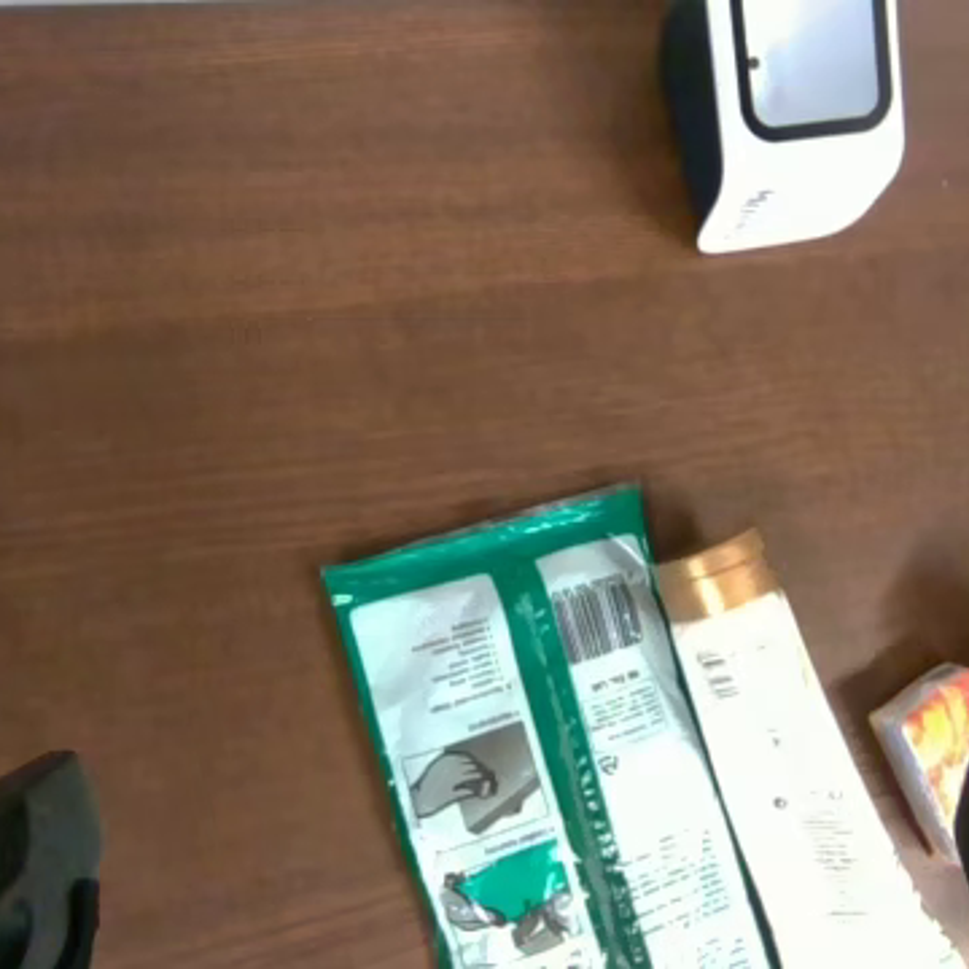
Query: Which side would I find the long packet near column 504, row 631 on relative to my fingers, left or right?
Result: left
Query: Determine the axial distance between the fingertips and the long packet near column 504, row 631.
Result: roughly 23.1 cm
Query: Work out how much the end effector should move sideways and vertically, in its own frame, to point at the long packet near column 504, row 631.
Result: 1.3 cm to the left, 14.3 cm down
